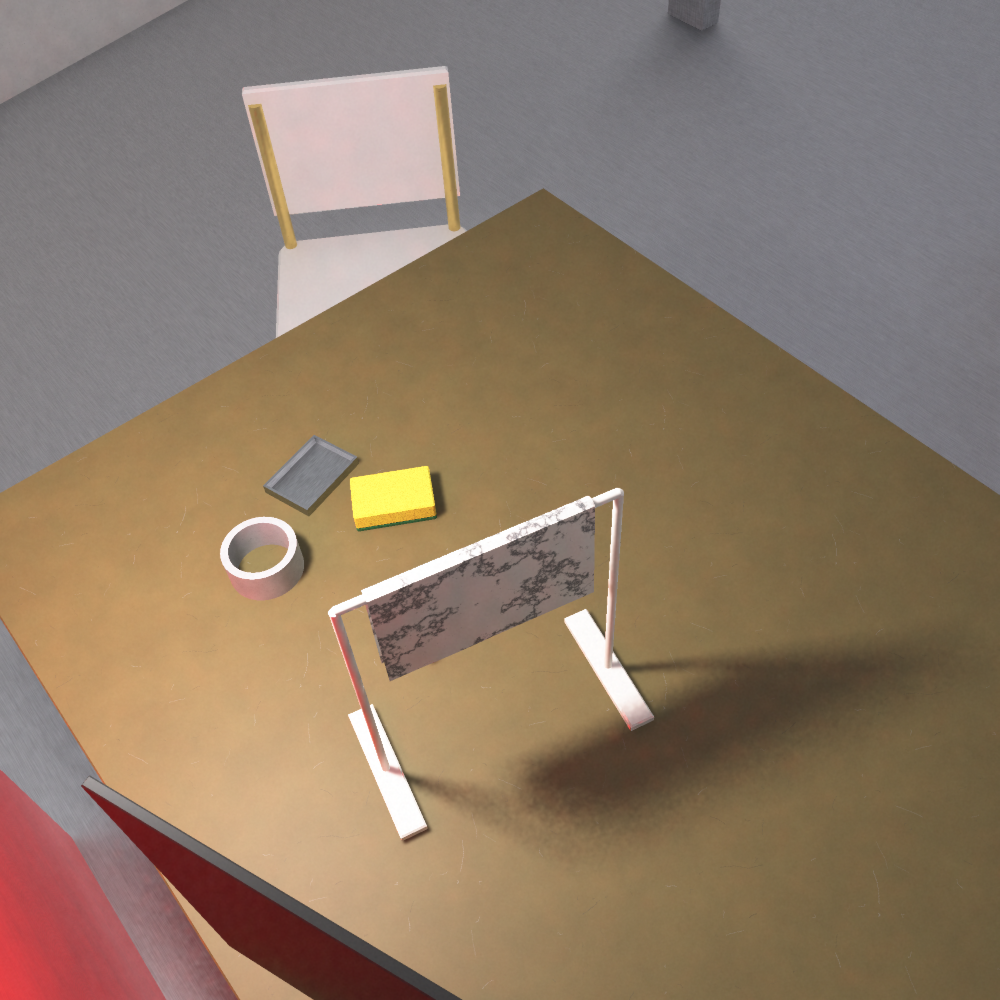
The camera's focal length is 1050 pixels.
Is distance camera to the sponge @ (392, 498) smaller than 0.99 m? No.
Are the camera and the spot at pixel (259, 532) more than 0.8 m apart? Yes.
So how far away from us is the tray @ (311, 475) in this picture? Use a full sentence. From where the picture was taken, the tray @ (311, 475) is about 1.43 m away.
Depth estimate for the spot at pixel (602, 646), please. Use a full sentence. From the lens, the spot at pixel (602, 646) is about 1.24 m away.
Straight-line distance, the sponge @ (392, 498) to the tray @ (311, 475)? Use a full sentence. The real-world distance between the sponge @ (392, 498) and the tray @ (311, 475) is approximately 0.14 m.
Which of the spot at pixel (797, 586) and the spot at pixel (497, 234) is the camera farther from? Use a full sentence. From the camera's viewpoint, the farther of the spot at pixel (797, 586) and the spot at pixel (497, 234) is the spot at pixel (497, 234).
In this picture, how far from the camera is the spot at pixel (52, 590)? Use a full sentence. The estimated depth of the spot at pixel (52, 590) from the camera is 1.34 m.
